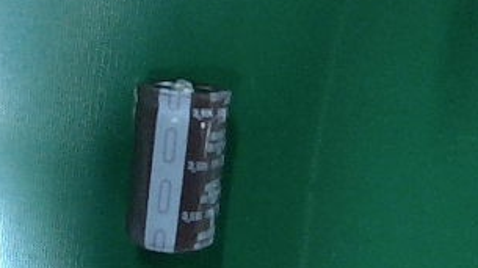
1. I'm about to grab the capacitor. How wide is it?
about 2.9 cm
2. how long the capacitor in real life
about 5.6 cm
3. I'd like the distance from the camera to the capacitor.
about 23.0 cm
